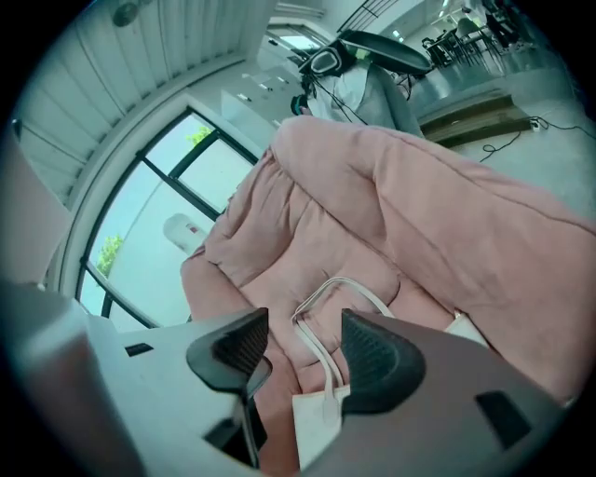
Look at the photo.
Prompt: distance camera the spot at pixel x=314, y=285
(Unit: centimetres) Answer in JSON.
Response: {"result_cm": 37.3}

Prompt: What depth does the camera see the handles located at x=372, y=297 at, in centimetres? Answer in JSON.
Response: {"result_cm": 29.0}

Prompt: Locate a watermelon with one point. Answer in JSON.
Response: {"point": null}

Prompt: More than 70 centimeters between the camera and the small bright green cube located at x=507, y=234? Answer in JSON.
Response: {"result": null}

